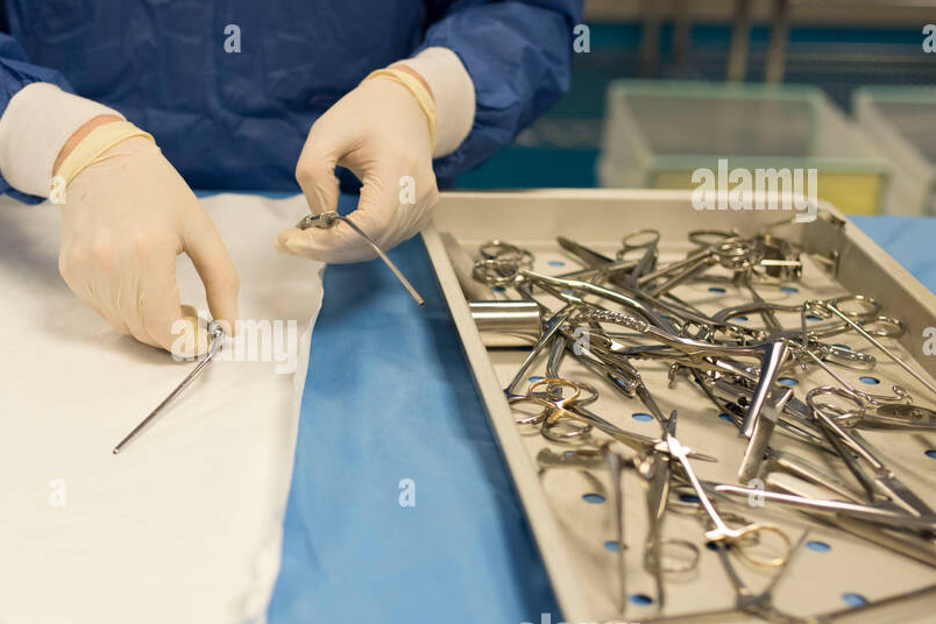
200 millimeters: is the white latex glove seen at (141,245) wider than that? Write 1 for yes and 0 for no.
0
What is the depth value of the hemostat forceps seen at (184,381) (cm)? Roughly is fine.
The range from the camera to the hemostat forceps seen at (184,381) is 100 centimeters.
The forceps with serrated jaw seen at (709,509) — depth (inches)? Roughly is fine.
The forceps with serrated jaw seen at (709,509) has a depth from the camera of 34 inches.
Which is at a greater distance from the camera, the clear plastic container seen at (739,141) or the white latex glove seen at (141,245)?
Of the clear plastic container seen at (739,141) and the white latex glove seen at (141,245), the one with the larger depth is the clear plastic container.
